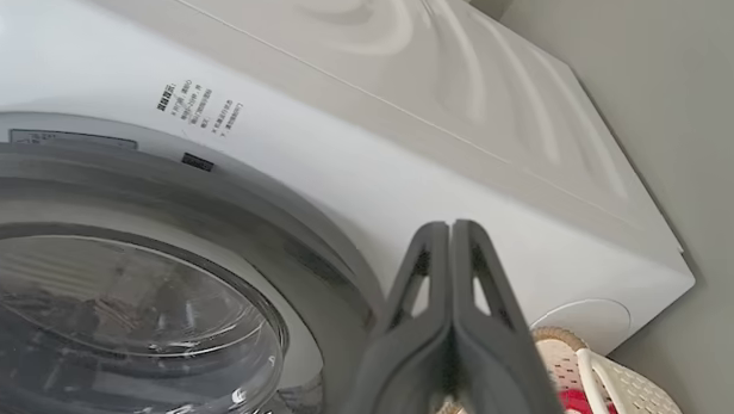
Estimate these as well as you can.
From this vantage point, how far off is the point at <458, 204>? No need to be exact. Roughly 0.42 meters from the viewpoint.
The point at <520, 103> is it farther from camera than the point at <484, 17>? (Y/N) N
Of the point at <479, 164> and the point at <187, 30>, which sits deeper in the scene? The point at <479, 164> is farther.
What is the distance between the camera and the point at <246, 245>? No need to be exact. That's 0.39 meters.
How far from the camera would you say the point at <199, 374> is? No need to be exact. That's 0.62 meters.
